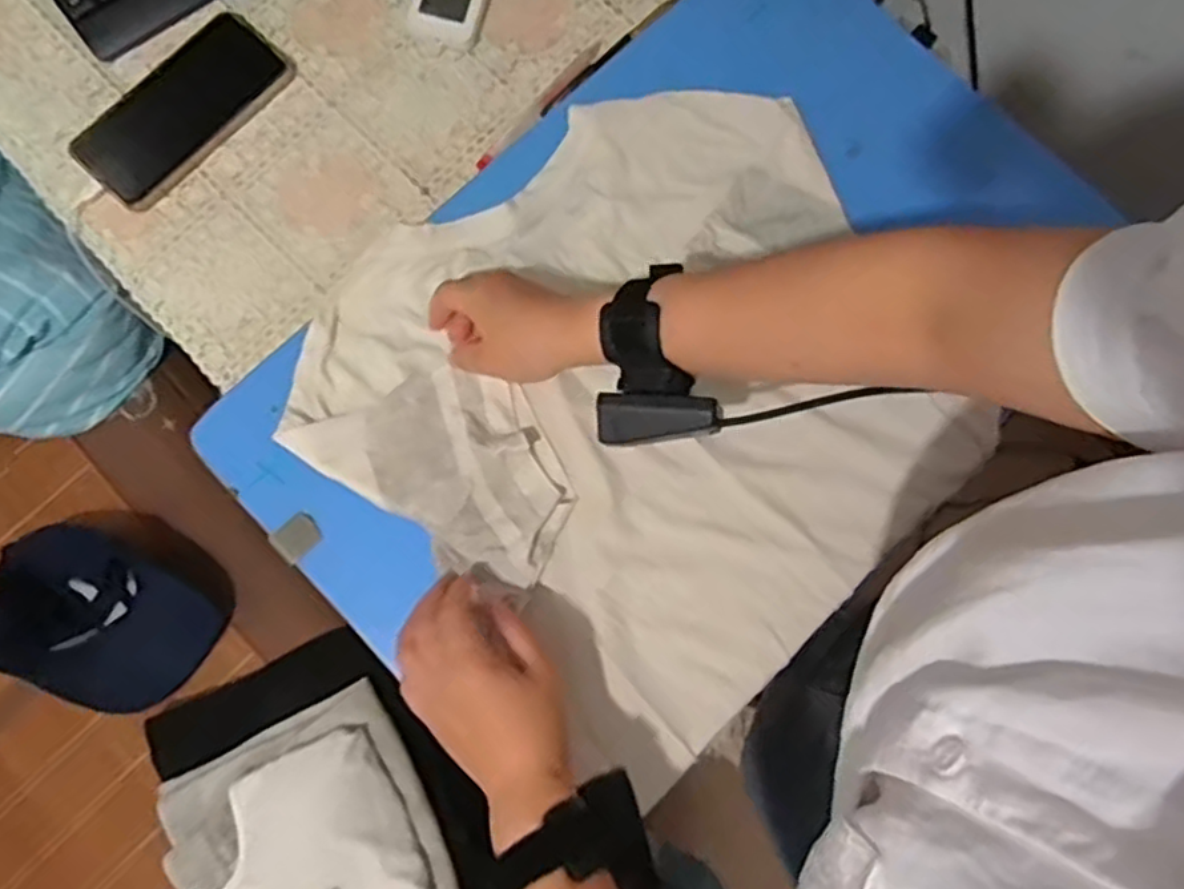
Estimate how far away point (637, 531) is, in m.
0.56
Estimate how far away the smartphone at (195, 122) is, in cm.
61.6
